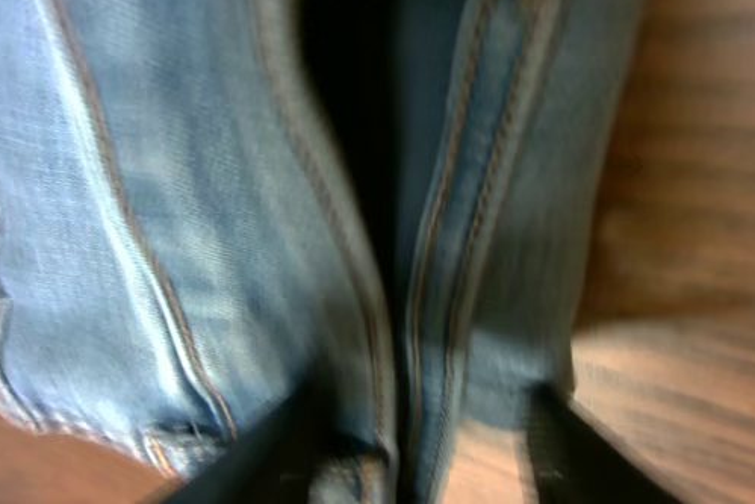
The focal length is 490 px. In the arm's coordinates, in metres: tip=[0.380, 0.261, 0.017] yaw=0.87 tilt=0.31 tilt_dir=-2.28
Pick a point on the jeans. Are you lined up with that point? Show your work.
Jeans: pixel (164, 271)
Going straight down, the gripper lands at: (434, 376)
Offset right in the image: about -0.075 m
Offset up in the image: about 0.009 m
Image right, in the arm's axes = (cos(yaw), sin(yaw)) = (cos(0.87), sin(0.87)) = (0.645, 0.764)
Image up, in the arm's axes = (-sin(yaw), cos(yaw)) = (-0.764, 0.645)
Move = offset right * image right + offset up * image up = -0.075 * (0.645, 0.764) + 0.009 * (-0.764, 0.645) = (-0.055, -0.051) m
Goal = tip + move = (0.380, 0.261) + (-0.055, -0.051) = (0.325, 0.210) m
Distance to move = sqrt((-0.055)^2 + (-0.051)^2) = 0.075 m
Lined up (within 0.02 m)? 0.075 >= 0.02, so no
